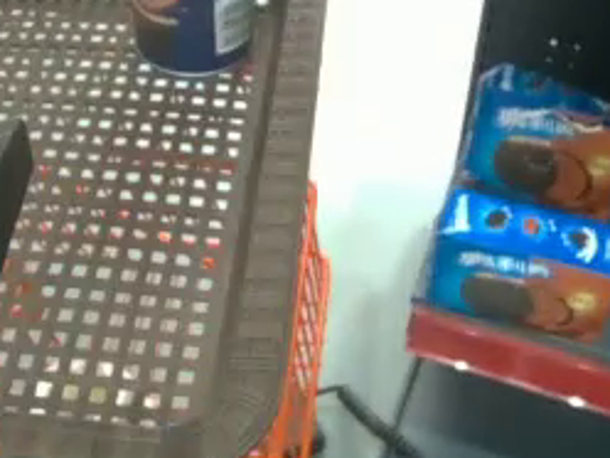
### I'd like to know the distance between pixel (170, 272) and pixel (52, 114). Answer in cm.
I get 12.1 cm.

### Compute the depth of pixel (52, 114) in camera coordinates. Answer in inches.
Looks like 15.9 in.

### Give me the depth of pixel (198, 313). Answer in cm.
Maybe 33.3 cm.

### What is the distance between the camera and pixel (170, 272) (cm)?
34.5 cm or so.

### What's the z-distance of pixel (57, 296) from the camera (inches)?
About 13.3 in.

